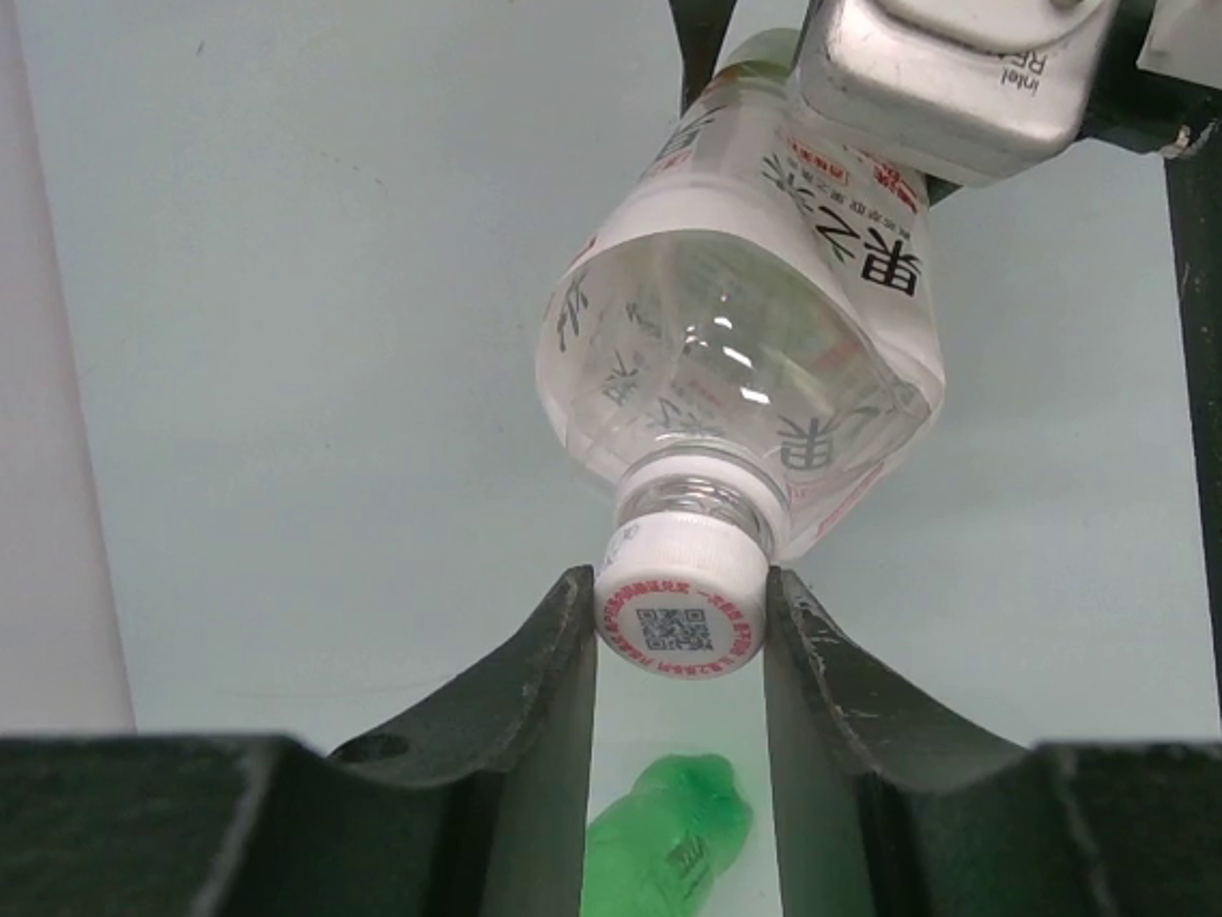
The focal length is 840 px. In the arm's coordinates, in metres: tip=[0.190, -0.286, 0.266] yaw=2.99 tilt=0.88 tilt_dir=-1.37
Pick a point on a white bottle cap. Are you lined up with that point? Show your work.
White bottle cap: pixel (680, 580)
Going straight down, the gripper lands at: (685, 580)
Error right in the image ≈ 0.006 m
Error up in the image ≈ 0.003 m
Image right, in the arm's axes = (cos(yaw), sin(yaw)) = (cos(2.99), sin(2.99)) = (-0.989, 0.151)
Image up, in the arm's axes = (-sin(yaw), cos(yaw)) = (-0.151, -0.989)
Move = error right × image right + error up × image up = 0.006 × (-0.989, 0.151) + 0.003 × (-0.151, -0.989) = (-0.006, -0.002) m
New position = tip + move = (0.190, -0.286) + (-0.006, -0.002) = (0.184, -0.288) m
Distance to move = √((-0.006)² + (-0.002)²) = 0.006 m
Lined up (within 0.02 m)? 0.006 < 0.02, so yes
